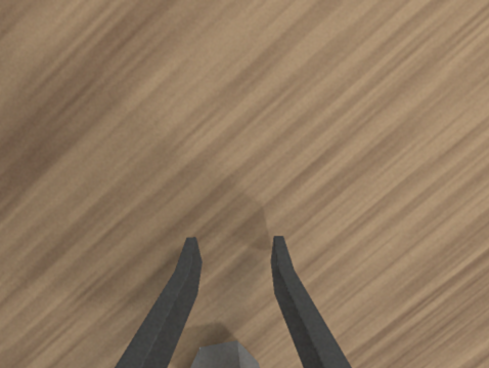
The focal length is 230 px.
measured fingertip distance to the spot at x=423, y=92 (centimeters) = 12.4
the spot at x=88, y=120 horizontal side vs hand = left
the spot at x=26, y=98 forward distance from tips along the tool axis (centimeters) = 3.5
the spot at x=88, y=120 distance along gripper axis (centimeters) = 3.3
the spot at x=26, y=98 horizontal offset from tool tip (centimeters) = left 9.0
